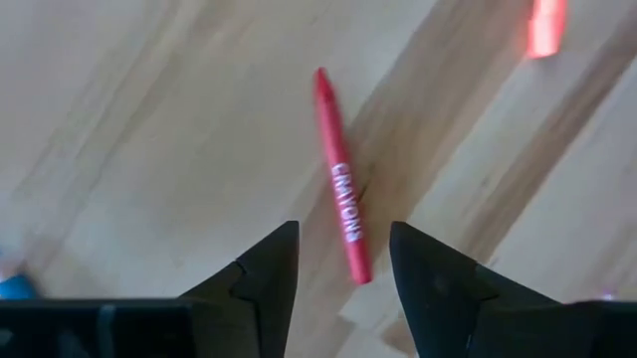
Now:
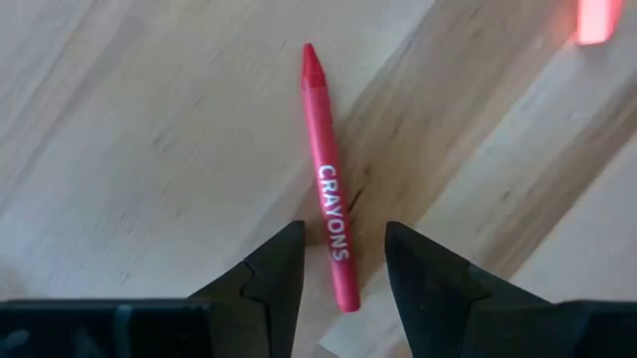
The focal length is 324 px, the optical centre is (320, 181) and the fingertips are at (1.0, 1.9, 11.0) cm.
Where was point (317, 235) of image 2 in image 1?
[335, 221]
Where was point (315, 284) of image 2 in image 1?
[334, 262]
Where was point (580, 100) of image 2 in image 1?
[539, 100]
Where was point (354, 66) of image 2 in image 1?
[357, 82]
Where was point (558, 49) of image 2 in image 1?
[518, 61]
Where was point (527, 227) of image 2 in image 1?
[501, 209]
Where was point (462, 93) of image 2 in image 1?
[445, 100]
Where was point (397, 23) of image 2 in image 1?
[389, 44]
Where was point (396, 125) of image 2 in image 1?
[393, 128]
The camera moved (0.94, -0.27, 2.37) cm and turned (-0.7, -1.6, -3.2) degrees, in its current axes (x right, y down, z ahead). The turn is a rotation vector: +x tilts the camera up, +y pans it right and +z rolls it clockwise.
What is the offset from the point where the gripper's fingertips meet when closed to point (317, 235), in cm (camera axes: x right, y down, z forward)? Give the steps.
Same point in image 1: (335, 221)
Lens distortion: small
Corrected for the turn = (335, 221) rotated by (0.7, 1.6, 3.2) degrees = (342, 218)
Shift in x = 342 - 317 = 25 px
Pixels from centre = 342 - 320 = 22 px
Depth = (focal length * move right - pixels from centre * move ahead) / shift = (324 * 0.94 - 22 * 2.37) / 25 = (304.56 - 52.14) / 25 = 252.42 / 25 = 10.1 cm
Right of the camera = (x - centre x) * depth / focal length = (317 - 320) * 10.1 / 324 = -0.1 cm
Down from the camera = (y - centre y) * depth / focal length = (235 - 181) * 10.1 / 324 = 1.7 cm
Offset = (right, down, depth) - fingertips = (-0.1, 1.7, 10.1) - (1.0, 1.9, 11.0) = (-1.1, -0.2, -0.9) cm
Would the fingertips close on that exact spot? yes
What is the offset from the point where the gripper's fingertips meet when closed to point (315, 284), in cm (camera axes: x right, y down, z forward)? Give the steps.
Same point in image 1: (334, 262)
Lens distortion: small
Corrected for the turn = (334, 262) rotated by (0.7, 1.6, 3.2) degrees = (339, 259)
Shift in y = 259 - 284 = -25 px
Pixels from centre = 259 - 181 = 78 px
Depth = (focal length * move down - pixels from centre * move ahead) / shift = (324 * (-0.27) - 78 * 2.37) / (-25) = (-87.48 - 184.86) / (-25) = -272.34 / (-25) = 10.9 cm
Right of the camera = (x - centre x) * depth / focal length = (315 - 320) * 10.9 / 324 = -0.2 cm
Down from the camera = (y - centre y) * depth / focal length = (284 - 181) * 10.9 / 324 = 3.5 cm
Offset = (right, down, depth) - fingertips = (-0.2, 3.5, 10.9) - (1.0, 1.9, 11.0) = (-1.2, 1.6, -0.1) cm
Would the fingertips close on that exact spot? maybe
